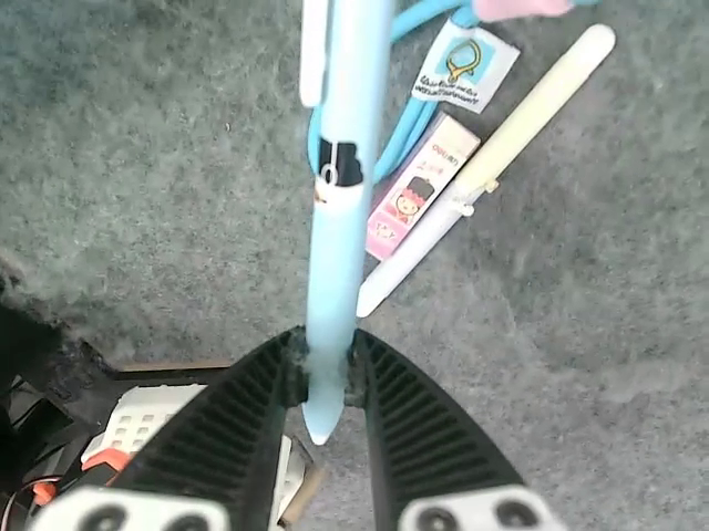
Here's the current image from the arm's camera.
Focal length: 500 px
3D distance between the spot at pixel (43, 155) and the paper tag at (465, 61) (inches):
6.5
depth to the light blue pen at (338, 211) (inches):
4.2
the small pink-and-white eraser at (421, 194) distance from viewpoint (inches):
7.4
distance the light blue pen at (338, 211) to the small pink-and-white eraser at (421, 194) (inches):
3.4
the spot at pixel (414, 250)-the paper tag at (465, 61) closer to camera:
paper tag at (465, 61)
